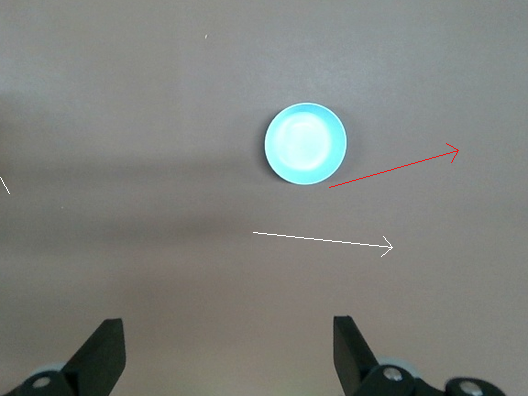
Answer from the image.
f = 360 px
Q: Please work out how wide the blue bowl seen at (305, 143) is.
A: 12.3 cm
